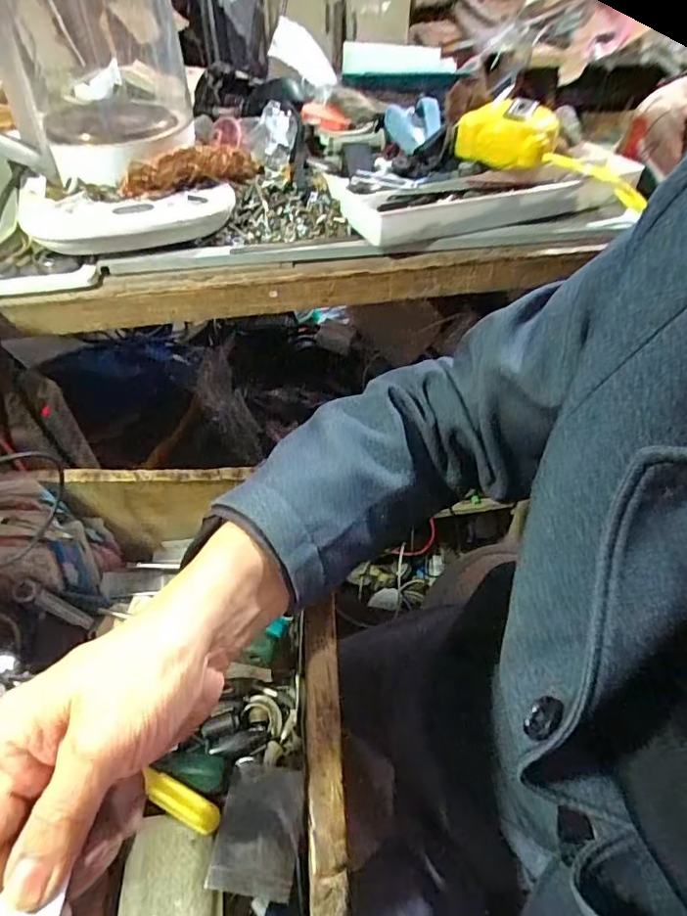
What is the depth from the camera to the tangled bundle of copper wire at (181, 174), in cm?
47.4
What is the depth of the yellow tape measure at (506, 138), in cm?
49.7
